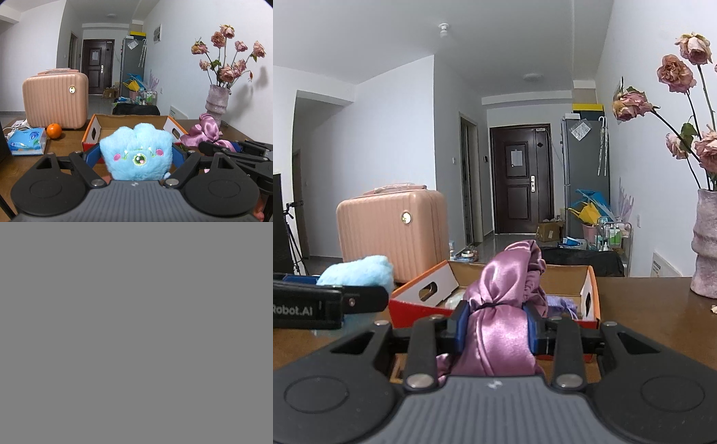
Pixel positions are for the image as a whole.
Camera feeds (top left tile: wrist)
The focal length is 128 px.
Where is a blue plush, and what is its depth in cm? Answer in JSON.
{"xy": [136, 151], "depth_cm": 11.8}
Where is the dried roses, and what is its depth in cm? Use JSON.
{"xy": [218, 40], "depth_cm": 39.0}
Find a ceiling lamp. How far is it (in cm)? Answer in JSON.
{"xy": [111, 15], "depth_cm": 298.2}
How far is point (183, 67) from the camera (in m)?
1.332
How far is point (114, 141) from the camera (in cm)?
12.6
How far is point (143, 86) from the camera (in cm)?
249.8
